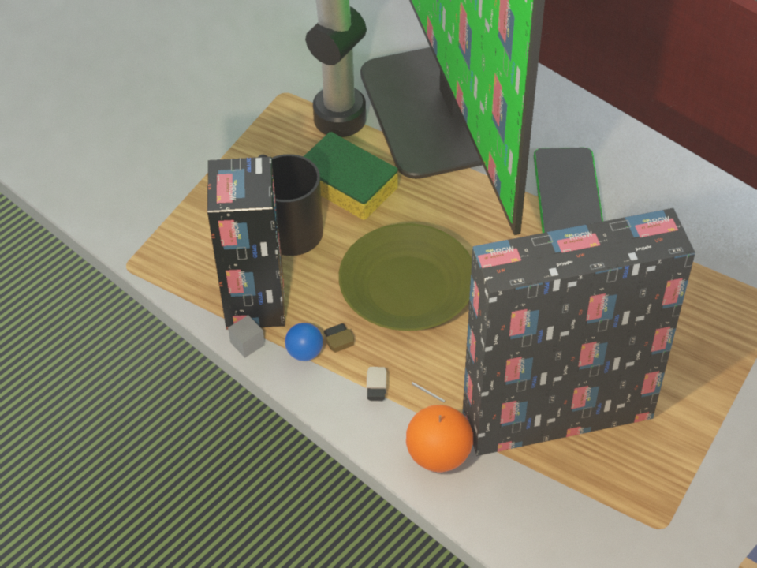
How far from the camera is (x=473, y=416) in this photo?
1.494 metres

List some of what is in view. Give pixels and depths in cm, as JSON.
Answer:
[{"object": "plate", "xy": [406, 277], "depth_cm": 166.9}, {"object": "ball", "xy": [303, 341], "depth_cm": 157.0}]

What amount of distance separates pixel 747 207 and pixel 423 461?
1.818 ft

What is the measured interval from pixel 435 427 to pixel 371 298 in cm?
23.4

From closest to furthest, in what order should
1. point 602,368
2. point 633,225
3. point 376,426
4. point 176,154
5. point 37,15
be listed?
1. point 633,225
2. point 602,368
3. point 376,426
4. point 176,154
5. point 37,15

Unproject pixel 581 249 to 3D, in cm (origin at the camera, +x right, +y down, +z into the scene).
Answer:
(18.9, -3.2, 132.8)

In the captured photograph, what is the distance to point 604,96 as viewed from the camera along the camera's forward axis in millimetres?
2049

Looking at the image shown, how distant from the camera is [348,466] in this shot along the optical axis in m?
1.539

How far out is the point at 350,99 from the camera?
1788 mm

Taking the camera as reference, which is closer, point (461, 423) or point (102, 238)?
point (461, 423)

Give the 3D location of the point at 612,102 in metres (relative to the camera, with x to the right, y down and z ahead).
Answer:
(0.336, -0.261, 2.044)

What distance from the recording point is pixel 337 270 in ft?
5.517

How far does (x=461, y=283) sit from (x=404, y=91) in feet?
1.083

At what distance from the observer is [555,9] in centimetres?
201.0

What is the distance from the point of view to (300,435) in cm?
226.3

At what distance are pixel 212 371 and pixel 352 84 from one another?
0.730 meters

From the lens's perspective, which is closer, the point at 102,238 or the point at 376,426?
the point at 376,426

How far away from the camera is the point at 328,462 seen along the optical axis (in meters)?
2.230
